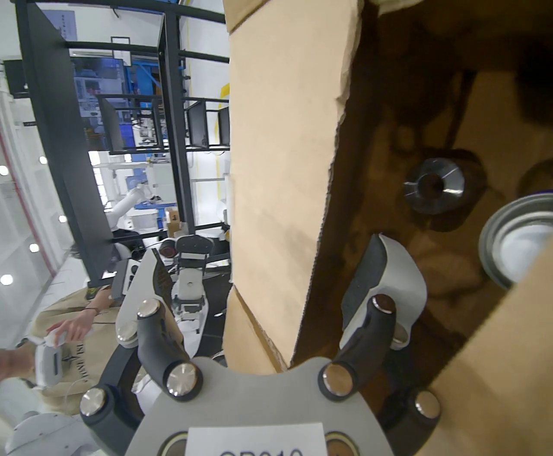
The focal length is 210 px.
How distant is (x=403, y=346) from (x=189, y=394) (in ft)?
0.239

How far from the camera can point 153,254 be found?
0.343 feet

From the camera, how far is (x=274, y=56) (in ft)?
0.336

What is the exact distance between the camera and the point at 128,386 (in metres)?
0.068

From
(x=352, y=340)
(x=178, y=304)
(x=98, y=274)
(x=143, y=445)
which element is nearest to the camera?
(x=143, y=445)

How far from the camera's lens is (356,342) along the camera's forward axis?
0.067m

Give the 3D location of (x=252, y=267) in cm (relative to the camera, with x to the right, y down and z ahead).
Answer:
(-1.7, 3.9, 19.3)

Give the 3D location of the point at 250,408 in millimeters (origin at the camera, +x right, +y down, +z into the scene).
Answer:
(-5, 48, 54)

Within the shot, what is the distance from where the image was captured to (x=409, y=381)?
69 mm

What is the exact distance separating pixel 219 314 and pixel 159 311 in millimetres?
788

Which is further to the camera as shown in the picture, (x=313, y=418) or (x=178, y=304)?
(x=178, y=304)

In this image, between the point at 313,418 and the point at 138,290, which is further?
the point at 138,290

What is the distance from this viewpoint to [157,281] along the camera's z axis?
0.095 meters

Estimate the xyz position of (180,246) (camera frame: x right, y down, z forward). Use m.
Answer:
(-0.144, 0.034, 0.334)

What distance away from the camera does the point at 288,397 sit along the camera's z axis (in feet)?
0.184

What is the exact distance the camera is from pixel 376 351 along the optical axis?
0.211 feet

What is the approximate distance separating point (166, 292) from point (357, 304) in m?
0.085

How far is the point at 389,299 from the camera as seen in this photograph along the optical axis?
2.92 inches

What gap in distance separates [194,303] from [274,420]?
334mm

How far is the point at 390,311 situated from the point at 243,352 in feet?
0.707

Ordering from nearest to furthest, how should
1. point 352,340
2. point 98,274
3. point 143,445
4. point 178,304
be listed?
point 143,445, point 352,340, point 178,304, point 98,274

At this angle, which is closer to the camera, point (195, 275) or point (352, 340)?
point (352, 340)

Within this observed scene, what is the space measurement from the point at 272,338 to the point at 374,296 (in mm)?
135
